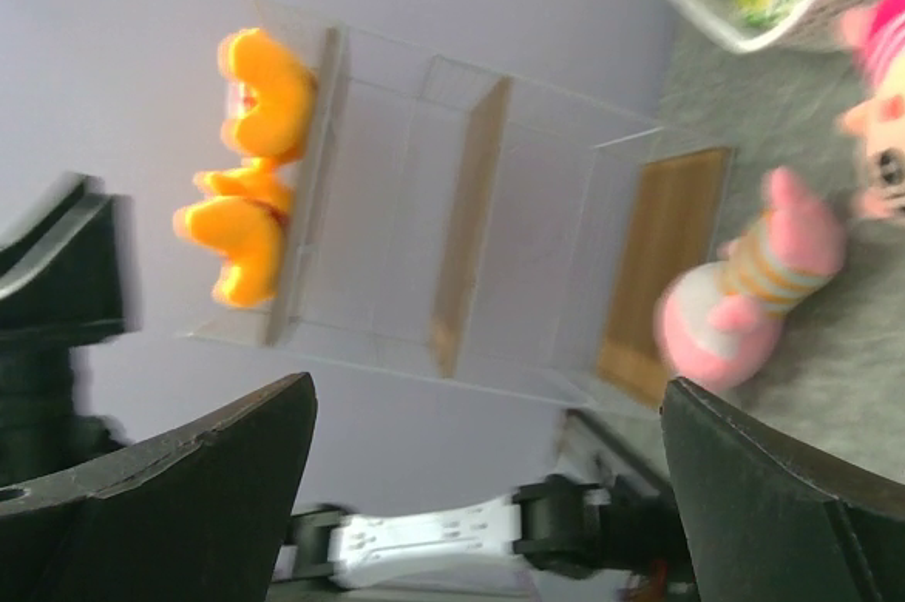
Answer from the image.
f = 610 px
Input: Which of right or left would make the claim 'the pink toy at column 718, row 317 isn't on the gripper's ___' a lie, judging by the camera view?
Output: right
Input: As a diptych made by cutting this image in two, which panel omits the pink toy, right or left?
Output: left
